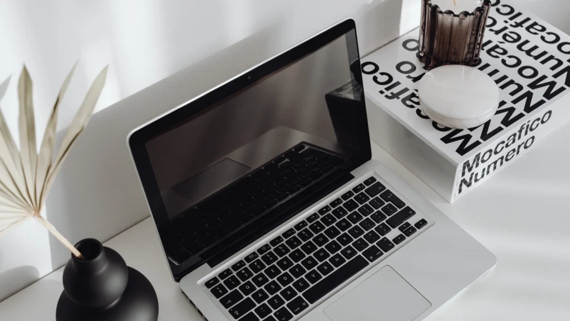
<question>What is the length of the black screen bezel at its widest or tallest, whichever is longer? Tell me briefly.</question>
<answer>The true length of the black screen bezel, not its pixel size, is 29.0 centimeters.</answer>
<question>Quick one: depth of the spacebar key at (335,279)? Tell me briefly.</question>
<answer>The range from the camera to the spacebar key at (335,279) is 111.3 centimeters.</answer>
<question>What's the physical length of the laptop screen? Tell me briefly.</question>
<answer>Physically, the laptop screen is about 29.9 centimeters in length.</answer>
